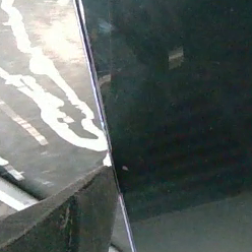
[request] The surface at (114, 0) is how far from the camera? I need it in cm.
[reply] 11.2 cm
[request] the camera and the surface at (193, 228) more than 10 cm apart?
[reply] yes
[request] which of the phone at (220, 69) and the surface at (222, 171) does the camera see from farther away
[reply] the surface at (222, 171)
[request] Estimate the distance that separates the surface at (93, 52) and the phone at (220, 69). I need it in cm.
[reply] 3.4 cm
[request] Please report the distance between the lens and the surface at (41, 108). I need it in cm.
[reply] 18.5 cm
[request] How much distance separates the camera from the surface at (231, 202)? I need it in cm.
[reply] 14.4 cm
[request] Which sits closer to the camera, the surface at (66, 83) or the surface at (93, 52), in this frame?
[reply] the surface at (93, 52)
